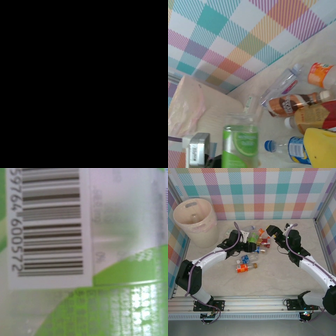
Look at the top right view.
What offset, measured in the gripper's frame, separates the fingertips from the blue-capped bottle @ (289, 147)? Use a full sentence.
The TCP reaches the blue-capped bottle @ (289, 147) after a tool-frame translation of 0.128 m right, 0.191 m down and 0.147 m forward.
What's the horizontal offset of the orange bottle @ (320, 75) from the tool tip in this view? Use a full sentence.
The lateral offset of the orange bottle @ (320, 75) from the gripper fingertips is 0.203 m right.
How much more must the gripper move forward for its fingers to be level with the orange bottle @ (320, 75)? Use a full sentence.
To be level with the orange bottle @ (320, 75), the gripper must still advance 0.230 m.
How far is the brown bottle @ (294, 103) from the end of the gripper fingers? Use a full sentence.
The Euclidean distance from the gripper fingertips to the brown bottle @ (294, 103) is 0.307 m.
